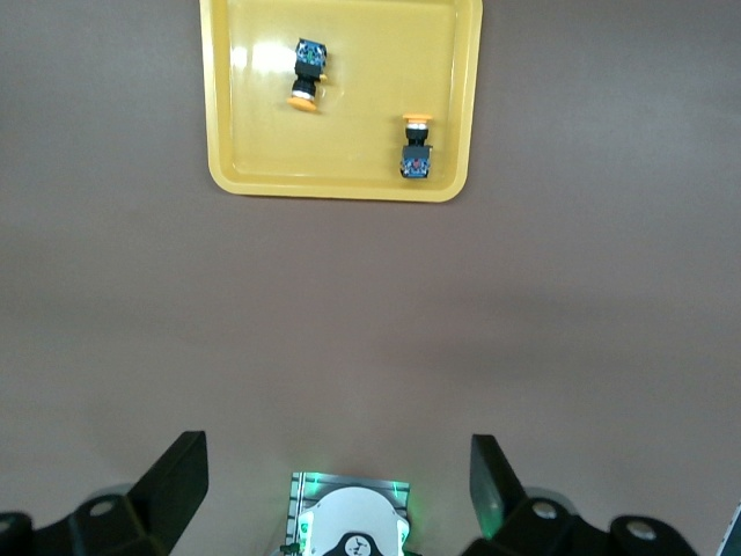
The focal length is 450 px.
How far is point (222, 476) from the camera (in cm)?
73.0
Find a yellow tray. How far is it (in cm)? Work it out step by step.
Pixel: (232, 174)
Opposite edges: (205, 101), (474, 101)
Span in pixels = 474 − 205 = 269 px
Real span ≈ 33.6 cm
Depth = focal length × real span ÷ span in pixels = 450 × 33.6 ÷ 269 = 56.2 cm
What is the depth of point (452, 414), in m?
0.704
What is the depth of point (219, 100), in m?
0.559
